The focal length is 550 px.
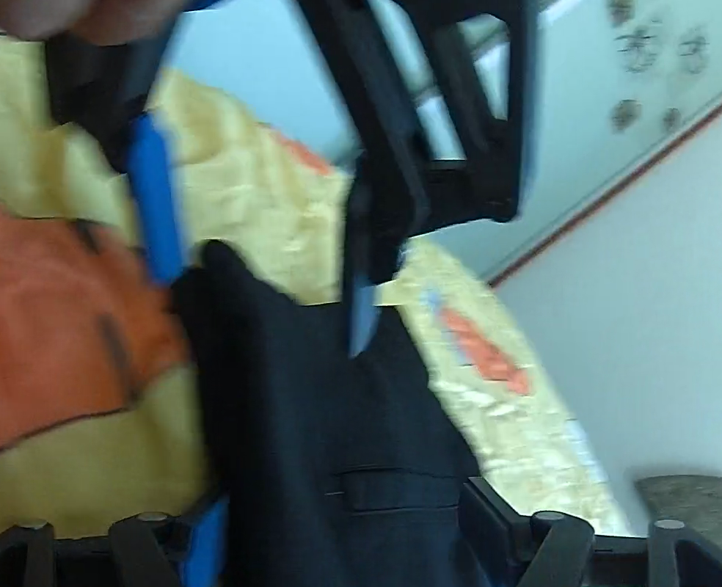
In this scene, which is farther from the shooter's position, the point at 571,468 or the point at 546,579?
the point at 571,468

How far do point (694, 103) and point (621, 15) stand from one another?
1.925 ft

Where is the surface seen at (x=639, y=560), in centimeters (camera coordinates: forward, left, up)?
(7.6, -4.8, -4.3)

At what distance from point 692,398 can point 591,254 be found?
0.525 m

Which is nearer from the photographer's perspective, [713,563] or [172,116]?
[713,563]

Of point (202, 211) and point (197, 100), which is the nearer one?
point (202, 211)

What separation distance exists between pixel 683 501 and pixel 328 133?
4.180 ft

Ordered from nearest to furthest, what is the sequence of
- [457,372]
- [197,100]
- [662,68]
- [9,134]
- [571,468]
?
[9,134], [197,100], [457,372], [571,468], [662,68]

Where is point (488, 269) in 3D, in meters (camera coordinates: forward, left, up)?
(1.767, -0.415, 0.083)

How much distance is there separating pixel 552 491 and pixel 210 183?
397mm

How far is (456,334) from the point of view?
1.704ft

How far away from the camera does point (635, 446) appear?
134.2 centimetres

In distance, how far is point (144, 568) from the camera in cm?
7.0

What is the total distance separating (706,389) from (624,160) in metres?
0.803

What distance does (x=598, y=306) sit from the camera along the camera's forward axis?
1.512m

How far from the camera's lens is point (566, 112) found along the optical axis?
1.390 metres

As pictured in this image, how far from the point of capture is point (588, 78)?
130.9 centimetres

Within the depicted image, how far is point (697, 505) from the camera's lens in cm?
117.3

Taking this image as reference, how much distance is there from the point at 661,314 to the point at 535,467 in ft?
3.855

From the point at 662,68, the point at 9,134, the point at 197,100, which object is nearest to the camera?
the point at 9,134

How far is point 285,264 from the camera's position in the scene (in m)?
0.309

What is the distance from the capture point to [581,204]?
1626 mm

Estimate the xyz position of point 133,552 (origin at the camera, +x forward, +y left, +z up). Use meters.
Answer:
(0.074, 0.036, -0.040)
